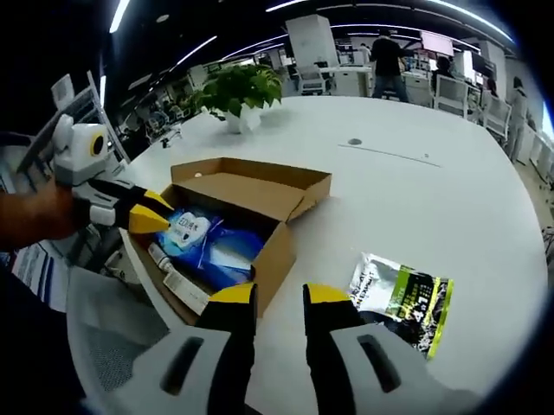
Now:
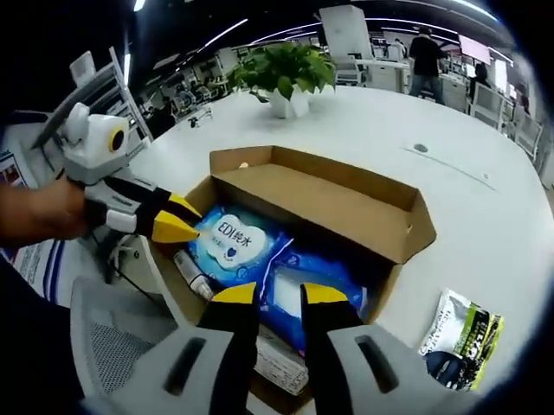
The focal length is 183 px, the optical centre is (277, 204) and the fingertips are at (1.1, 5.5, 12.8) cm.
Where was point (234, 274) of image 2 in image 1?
[187, 251]
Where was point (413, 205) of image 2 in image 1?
[314, 183]
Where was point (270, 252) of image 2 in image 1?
[207, 230]
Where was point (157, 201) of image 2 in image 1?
[134, 196]
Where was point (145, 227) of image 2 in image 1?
[123, 220]
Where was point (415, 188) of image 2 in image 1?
[327, 173]
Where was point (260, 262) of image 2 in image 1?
[202, 239]
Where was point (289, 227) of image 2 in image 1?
[222, 212]
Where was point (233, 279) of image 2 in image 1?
[186, 254]
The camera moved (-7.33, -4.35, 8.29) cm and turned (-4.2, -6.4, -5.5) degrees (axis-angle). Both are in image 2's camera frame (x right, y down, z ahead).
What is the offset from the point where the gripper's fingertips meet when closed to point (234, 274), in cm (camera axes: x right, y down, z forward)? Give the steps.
In image 1: (187, 251)
Lens distortion: large, but it has little effect on this depth
Corrected for the turn = (187, 251) rotated by (4.2, 6.4, 5.5) degrees = (209, 228)
Parallax in y = 228 − 274 = -46 px
Pixels from centre = 228 − 204 = 24 px
Depth = (focal length × move down − pixels from centre × move ahead) ÷ parallax = (183 × (-4.35) − 24 × 8.29) ÷ (-46) = (-796.05 − 198.96) ÷ (-46) = -995.01 ÷ (-46) = 21.6 cm
Right of the camera ≈ -5.5 cm
Down from the camera ≈ 8.9 cm
From the fingertips = (right, down, depth) − fingertips = (-5.5, 8.9, 21.6) − (1.1, 5.5, 12.8) = (-6.6, 3.4, 8.8) cm
Between the fingers? no
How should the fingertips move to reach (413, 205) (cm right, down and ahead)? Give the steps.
In image 1: (314, 183)
Lens distortion: too large to triangulate
Depth ≈ 21.4 cm
Right of the camera ≈ 19.9 cm
Down from the camera ≈ 0.1 cm
From the fingertips = (right, down, depth) − fingertips = (19.9, 0.1, 21.4) − (1.1, 5.5, 12.8) = (18.8, -5.4, 8.6) cm
Between the fingers? no
